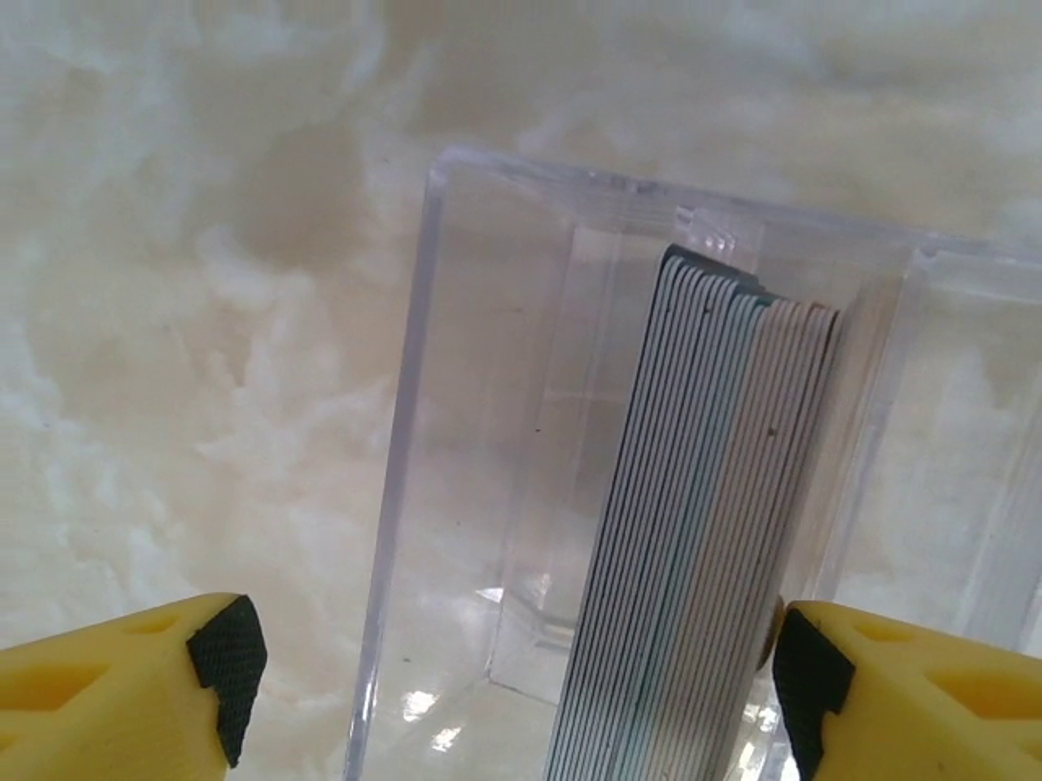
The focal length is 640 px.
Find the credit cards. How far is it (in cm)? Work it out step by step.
Location: (718, 536)
Edges: (604, 511), (783, 553)
Apparent size = √((783 - 604)² + (553 - 511)²) = 184 px
True size ≈ 2.3 cm
Depth = focal length · true size / apparent size = 640 · 2.3 / 184 = 8.0 cm
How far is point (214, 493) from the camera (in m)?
0.175
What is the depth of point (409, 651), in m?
0.170
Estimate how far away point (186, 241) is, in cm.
16.4
